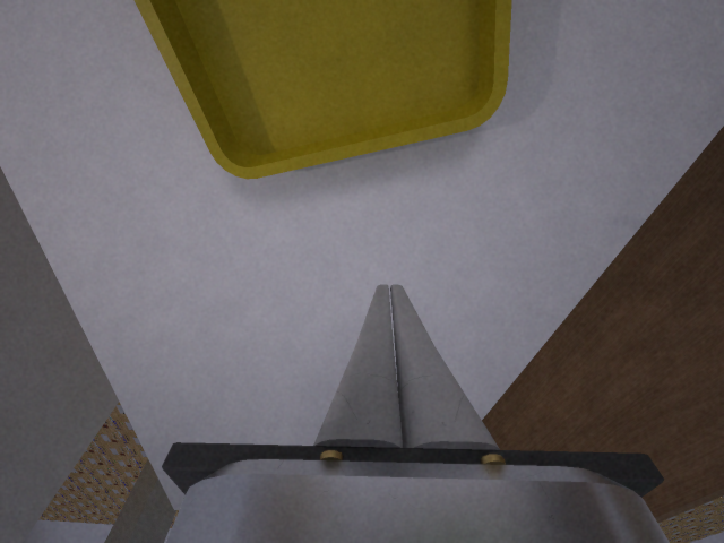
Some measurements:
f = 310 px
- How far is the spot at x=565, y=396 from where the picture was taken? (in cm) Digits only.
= 59
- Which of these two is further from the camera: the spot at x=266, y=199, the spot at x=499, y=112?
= spot at x=266, y=199
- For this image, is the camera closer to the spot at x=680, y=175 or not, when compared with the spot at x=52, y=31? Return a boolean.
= false
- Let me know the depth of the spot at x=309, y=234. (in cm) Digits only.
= 28
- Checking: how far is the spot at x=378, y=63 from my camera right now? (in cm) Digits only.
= 20
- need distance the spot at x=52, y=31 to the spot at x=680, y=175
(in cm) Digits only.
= 45
